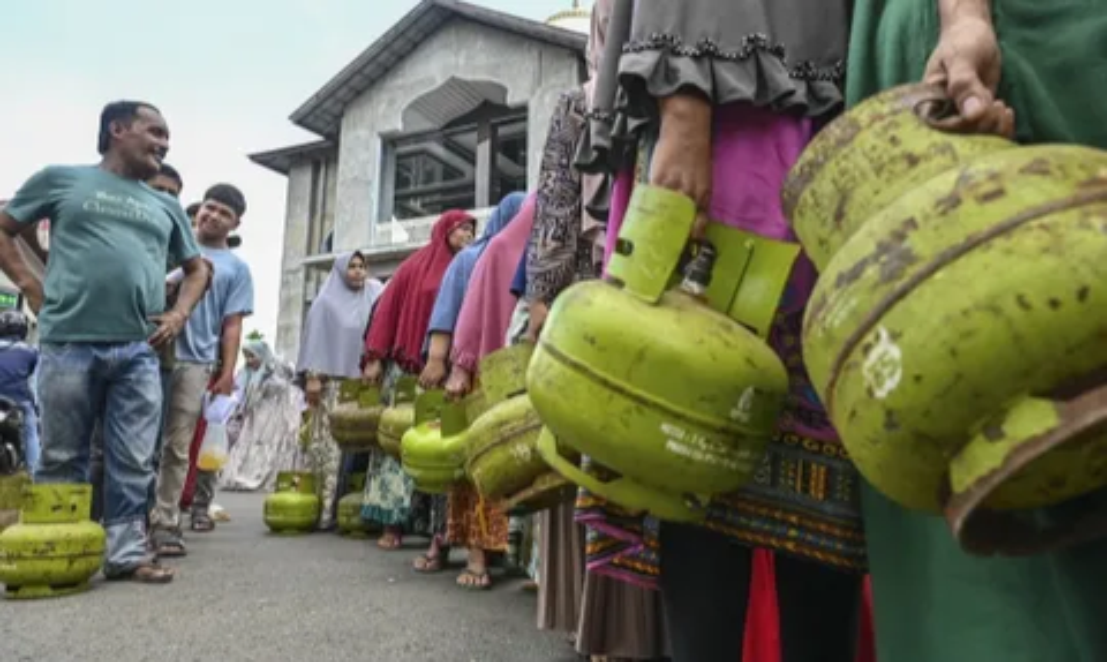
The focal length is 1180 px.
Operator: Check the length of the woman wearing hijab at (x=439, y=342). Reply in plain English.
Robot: In the real world, the longest dimension of the woman wearing hijab at (x=439, y=342) is about 1.4 m.
